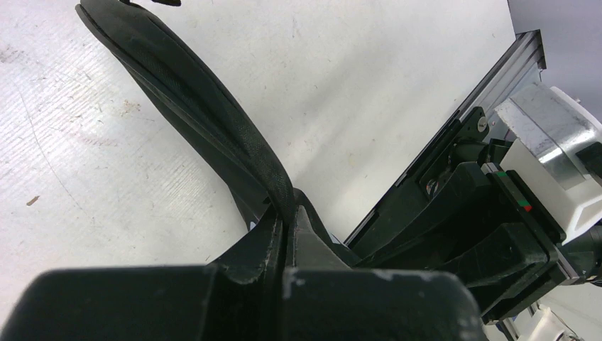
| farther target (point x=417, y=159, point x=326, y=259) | point x=417, y=159 |
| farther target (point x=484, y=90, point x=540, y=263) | point x=484, y=90 |
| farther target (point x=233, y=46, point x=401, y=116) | point x=401, y=116 |
